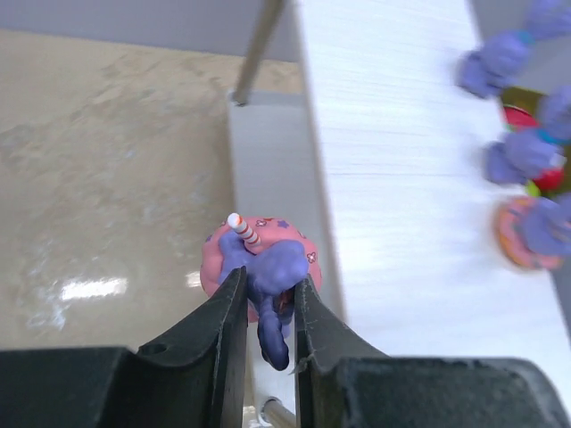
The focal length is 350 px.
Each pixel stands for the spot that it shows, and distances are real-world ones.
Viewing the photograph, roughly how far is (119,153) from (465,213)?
0.494m

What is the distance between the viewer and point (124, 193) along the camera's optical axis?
527mm

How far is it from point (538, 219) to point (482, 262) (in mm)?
50

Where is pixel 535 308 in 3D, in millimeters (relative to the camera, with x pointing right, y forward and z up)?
(197, 278, -74)

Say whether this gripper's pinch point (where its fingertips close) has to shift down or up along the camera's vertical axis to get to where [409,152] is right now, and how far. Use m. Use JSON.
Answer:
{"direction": "up", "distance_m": 0.076}

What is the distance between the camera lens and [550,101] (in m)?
0.236

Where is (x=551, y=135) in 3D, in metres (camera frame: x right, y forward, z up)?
(0.187, 0.246, 0.058)

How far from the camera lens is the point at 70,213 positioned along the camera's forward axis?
49.5cm

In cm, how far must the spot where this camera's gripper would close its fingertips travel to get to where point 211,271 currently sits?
4.3

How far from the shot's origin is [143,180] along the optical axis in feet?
1.775

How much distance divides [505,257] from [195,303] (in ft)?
1.342

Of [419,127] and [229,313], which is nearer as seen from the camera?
[229,313]

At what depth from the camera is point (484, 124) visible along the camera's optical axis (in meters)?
0.317

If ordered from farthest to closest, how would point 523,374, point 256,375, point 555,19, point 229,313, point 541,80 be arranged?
point 541,80 > point 256,375 > point 555,19 > point 229,313 > point 523,374

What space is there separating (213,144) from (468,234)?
1.459ft

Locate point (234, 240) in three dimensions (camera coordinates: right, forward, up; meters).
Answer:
(-0.028, 0.168, -0.011)

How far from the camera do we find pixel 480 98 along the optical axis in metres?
0.325

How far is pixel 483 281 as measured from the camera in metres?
0.267

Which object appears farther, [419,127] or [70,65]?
[70,65]

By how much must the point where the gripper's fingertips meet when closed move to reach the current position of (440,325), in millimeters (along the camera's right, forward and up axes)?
(113, 95, -52)

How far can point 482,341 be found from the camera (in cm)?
25.1

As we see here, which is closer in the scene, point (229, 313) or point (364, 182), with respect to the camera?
point (229, 313)

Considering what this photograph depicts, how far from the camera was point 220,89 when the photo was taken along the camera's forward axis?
629 mm

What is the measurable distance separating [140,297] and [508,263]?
0.456m

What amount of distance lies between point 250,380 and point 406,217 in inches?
14.83

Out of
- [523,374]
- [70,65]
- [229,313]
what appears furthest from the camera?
[70,65]

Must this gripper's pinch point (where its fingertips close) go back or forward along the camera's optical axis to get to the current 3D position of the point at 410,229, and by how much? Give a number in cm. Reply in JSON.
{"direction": "forward", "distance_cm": 10.9}
